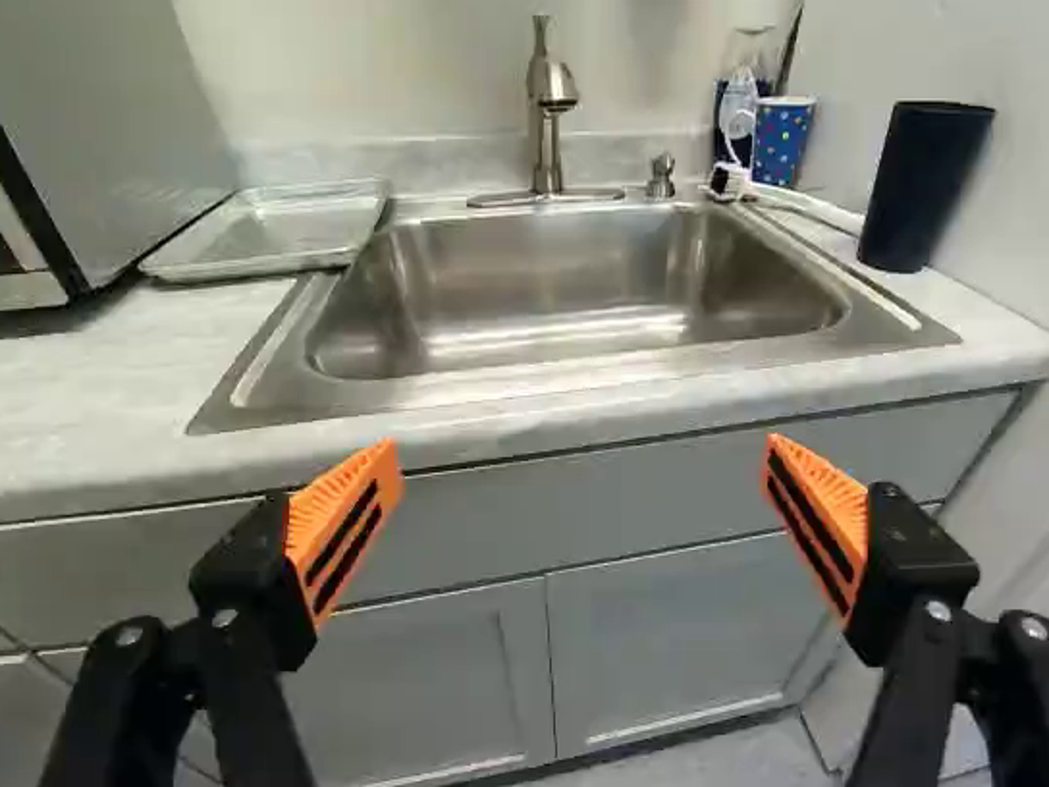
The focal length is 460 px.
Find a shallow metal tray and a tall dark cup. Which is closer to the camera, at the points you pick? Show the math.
Shallow metal tray: pixel (272, 228), depth ~ 67.5 cm
Tall dark cup: pixel (926, 188), depth ~ 47.2 cm
Depths: 47.2 < 67.5
Answer: tall dark cup
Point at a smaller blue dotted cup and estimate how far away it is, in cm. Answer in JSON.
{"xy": [780, 143], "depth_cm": 71.1}
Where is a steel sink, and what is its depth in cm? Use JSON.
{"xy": [569, 334], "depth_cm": 78.3}
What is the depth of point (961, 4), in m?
0.467
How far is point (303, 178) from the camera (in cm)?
75.3
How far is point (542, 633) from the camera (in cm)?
51.8
